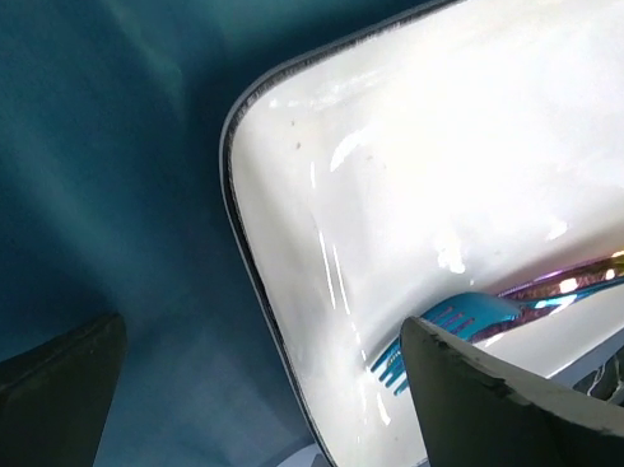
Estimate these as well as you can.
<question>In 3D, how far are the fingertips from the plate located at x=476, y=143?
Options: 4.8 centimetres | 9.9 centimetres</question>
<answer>9.9 centimetres</answer>
